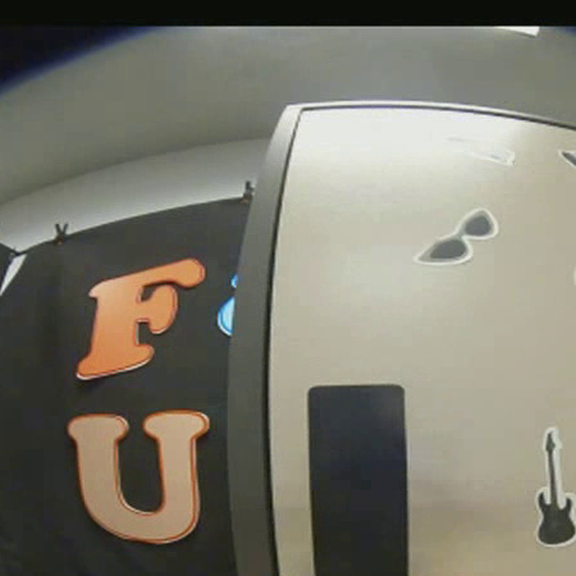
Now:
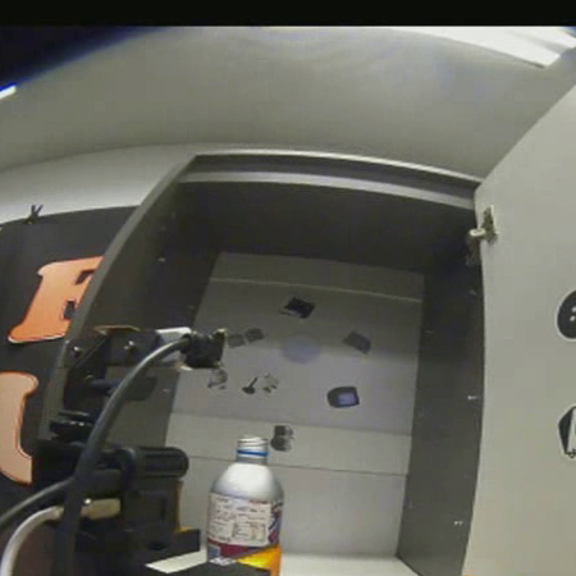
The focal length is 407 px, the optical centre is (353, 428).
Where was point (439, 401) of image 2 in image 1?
hidden
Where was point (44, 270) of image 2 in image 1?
[96, 292]
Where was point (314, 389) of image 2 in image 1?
hidden
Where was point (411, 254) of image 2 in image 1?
hidden
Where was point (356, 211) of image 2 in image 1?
hidden
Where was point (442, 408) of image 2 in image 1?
hidden
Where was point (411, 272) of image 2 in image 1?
hidden
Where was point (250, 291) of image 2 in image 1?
hidden
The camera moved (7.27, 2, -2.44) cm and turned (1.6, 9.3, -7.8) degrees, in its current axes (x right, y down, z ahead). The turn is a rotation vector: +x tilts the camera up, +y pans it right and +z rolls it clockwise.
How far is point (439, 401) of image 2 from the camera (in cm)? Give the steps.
Match in image 1: hidden, so can't triangulate
Depth by eye ≈ 54.9 cm
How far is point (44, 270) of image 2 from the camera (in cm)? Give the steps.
Match in image 1: (96, 292)
Lens distortion: too large to triangulate
Depth by eye ≈ 78.1 cm
